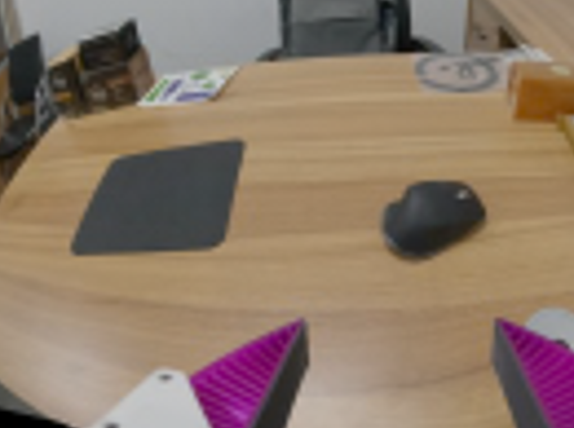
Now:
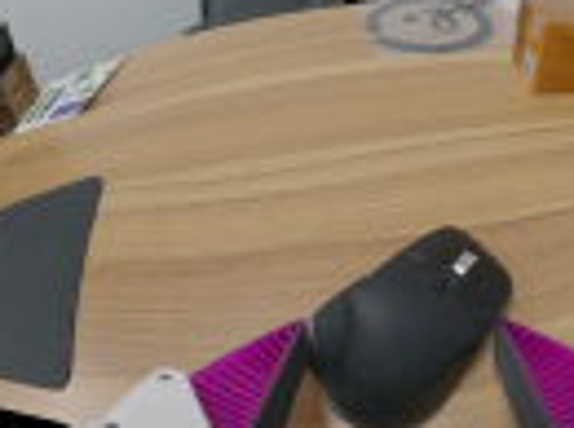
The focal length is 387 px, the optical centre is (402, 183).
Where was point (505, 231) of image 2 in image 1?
[484, 184]
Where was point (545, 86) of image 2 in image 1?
[521, 115]
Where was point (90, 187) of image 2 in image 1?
[234, 145]
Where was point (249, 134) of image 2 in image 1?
[346, 127]
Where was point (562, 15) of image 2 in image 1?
[534, 73]
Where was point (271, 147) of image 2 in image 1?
[360, 134]
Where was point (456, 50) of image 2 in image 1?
[472, 91]
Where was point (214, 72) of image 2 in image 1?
[316, 89]
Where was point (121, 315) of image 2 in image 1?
[269, 207]
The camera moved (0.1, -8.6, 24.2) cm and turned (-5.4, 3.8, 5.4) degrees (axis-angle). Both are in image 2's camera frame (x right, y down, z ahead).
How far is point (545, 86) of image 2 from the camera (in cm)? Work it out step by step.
Same point in image 1: (521, 115)
Lens distortion: too large to triangulate
Depth ≈ 34.3 cm
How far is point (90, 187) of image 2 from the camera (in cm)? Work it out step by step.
Same point in image 1: (234, 145)
Lens distortion: too large to triangulate
Depth ≈ 27.0 cm
